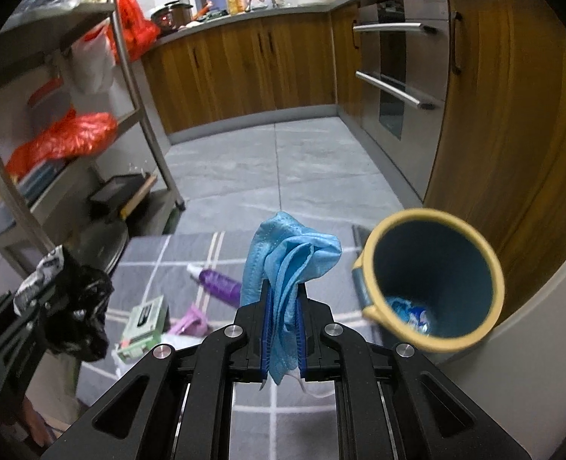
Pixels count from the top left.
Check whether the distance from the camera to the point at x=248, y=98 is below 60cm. no
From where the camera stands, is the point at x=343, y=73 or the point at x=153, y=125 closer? point at x=343, y=73
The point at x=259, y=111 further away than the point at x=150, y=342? yes
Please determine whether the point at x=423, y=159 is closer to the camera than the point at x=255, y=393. no
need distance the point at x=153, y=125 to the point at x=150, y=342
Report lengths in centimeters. 151.1
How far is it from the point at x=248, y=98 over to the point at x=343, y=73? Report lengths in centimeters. 62.6
